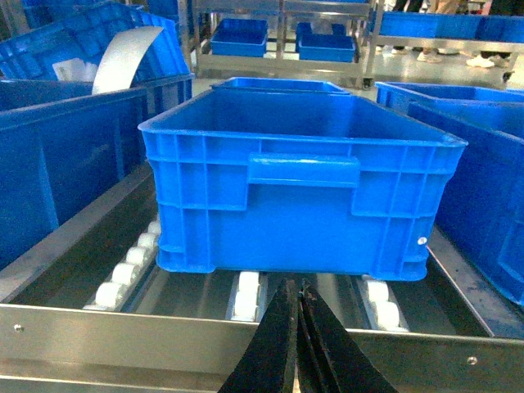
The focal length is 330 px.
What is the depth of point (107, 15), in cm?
67.5
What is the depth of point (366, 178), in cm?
32.2
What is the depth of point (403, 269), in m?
0.375
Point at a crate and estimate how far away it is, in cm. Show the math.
Location: (304, 196)
Edge pixels: (154, 174), (445, 186)
Span in pixels = √((445 − 154)² + (186 − 174)²) = 291 px
True span ≈ 29.2 cm
Distance from the camera = focal length × true span / span in pixels = 330 × 29.2 / 291 = 33.1 cm
